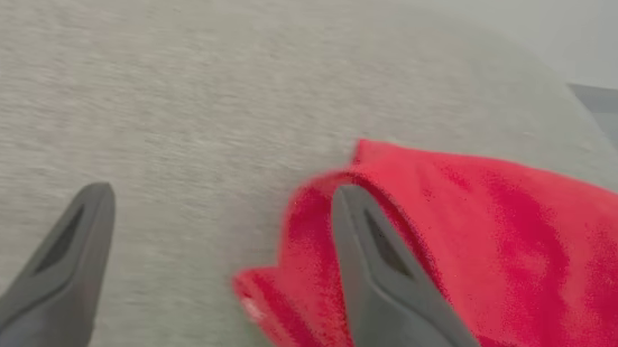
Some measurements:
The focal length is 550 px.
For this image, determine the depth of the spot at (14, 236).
In this image, the depth of the spot at (14, 236) is roughly 16.6cm.
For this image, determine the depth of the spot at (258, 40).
In this image, the depth of the spot at (258, 40) is roughly 27.2cm.
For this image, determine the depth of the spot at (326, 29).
In this image, the depth of the spot at (326, 29) is roughly 29.9cm.
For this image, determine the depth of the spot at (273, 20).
In this image, the depth of the spot at (273, 20) is roughly 28.8cm.
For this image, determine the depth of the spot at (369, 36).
In this image, the depth of the spot at (369, 36) is roughly 31.0cm.
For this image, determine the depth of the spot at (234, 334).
In this image, the depth of the spot at (234, 334) is roughly 17.9cm.
